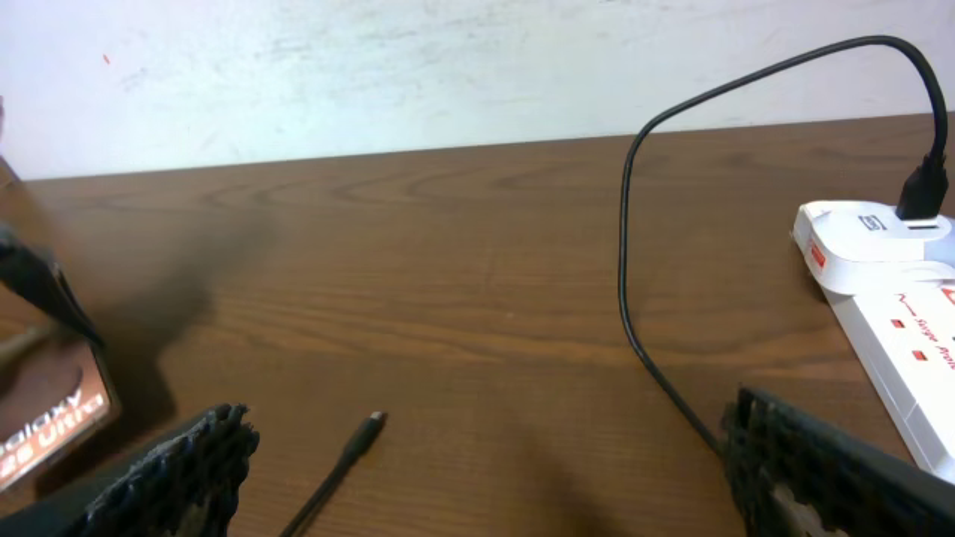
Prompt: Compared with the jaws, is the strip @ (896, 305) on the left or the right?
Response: right

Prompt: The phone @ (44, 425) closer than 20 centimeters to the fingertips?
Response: No

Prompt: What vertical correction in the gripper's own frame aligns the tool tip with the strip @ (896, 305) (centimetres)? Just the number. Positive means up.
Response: -5.4

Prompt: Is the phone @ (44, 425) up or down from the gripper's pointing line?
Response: down

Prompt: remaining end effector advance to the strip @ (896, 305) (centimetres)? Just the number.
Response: 15.5

